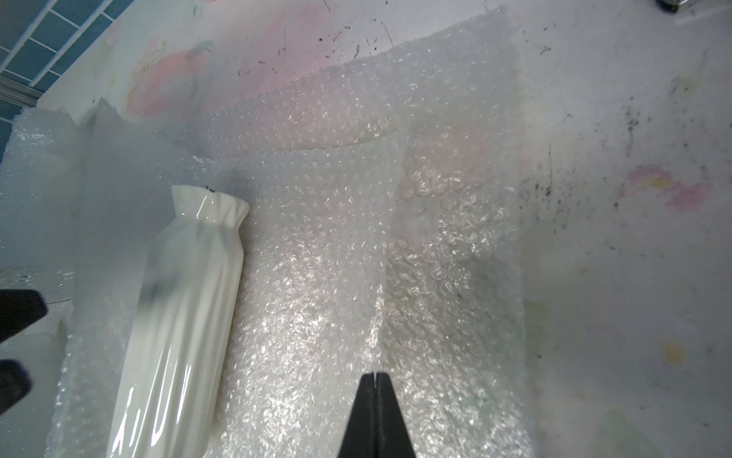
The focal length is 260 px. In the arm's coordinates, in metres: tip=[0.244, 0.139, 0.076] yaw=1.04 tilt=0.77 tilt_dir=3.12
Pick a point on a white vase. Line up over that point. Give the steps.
White vase: pixel (174, 360)
Spot straight below the gripper: (417, 349)
Gap right in the image ≈ -0.153 m
Gap up in the image ≈ -0.011 m
Image right, in the arm's axes = (cos(yaw), sin(yaw)) = (cos(1.04), sin(1.04)) = (0.506, 0.862)
Image up, in the arm's axes = (-sin(yaw), cos(yaw)) = (-0.862, 0.506)
Move = gap right · image right + gap up · image up = -0.153 · (0.506, 0.862) + (-0.011) · (-0.862, 0.506) = (-0.068, -0.137) m
Target = tip + move = (0.244, 0.139) + (-0.068, -0.137) = (0.176, 0.002) m
Length of the move = √((-0.068)² + (-0.137)²) = 0.153 m
Lined up already (within 0.02 m)? 0.153 ≥ 0.02, so no
